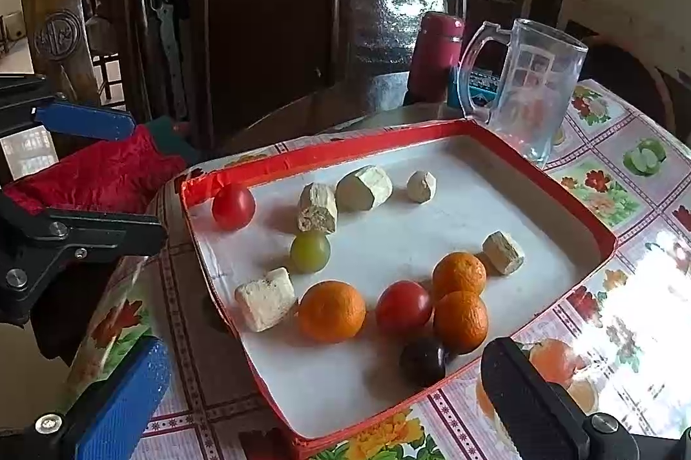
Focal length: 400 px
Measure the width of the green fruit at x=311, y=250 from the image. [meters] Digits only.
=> 0.025
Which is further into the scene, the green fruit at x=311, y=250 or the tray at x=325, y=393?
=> green fruit
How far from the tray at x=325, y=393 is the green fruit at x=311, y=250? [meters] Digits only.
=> 0.088
